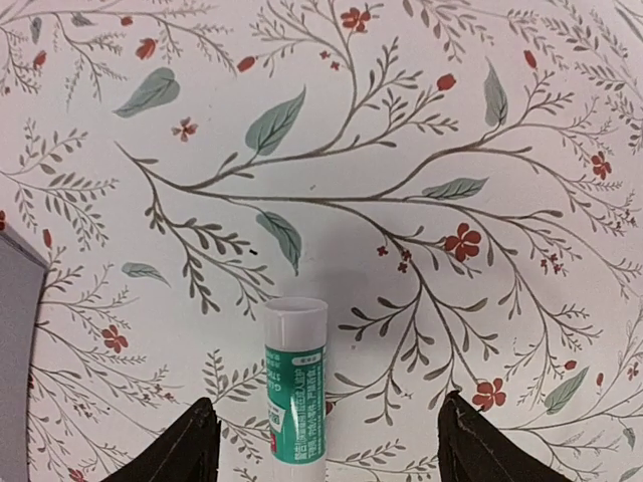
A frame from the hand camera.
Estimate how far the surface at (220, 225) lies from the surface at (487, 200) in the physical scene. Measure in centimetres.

The distance is about 11.1 centimetres.

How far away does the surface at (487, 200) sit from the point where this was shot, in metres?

Maybe 0.132 metres.

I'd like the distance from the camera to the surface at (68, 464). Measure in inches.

5.7 inches from the camera.

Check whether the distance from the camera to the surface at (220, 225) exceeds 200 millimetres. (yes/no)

No

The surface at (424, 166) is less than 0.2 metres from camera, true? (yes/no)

Yes

